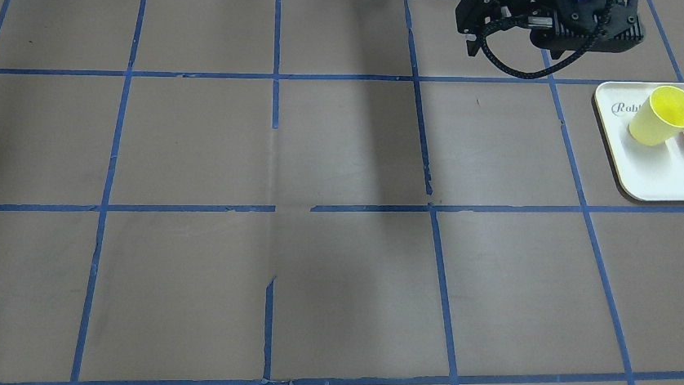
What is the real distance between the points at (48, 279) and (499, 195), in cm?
66.7
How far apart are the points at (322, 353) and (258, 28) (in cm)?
55.5
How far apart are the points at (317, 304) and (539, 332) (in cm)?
30.8
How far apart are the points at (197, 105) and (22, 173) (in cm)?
28.1
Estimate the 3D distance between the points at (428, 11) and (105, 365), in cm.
77.6
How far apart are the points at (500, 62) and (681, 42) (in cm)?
35.2
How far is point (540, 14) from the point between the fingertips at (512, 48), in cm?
8.9
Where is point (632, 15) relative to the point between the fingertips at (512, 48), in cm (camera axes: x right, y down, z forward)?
3.6, -0.3, -17.4
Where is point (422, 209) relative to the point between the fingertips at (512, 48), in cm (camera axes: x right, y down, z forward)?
-5.4, 21.2, 24.3
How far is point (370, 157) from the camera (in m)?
0.901
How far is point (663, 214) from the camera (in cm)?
87.4
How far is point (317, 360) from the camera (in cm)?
74.9
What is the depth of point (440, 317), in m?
0.787
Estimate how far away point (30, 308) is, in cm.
76.8
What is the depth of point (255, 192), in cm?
86.4
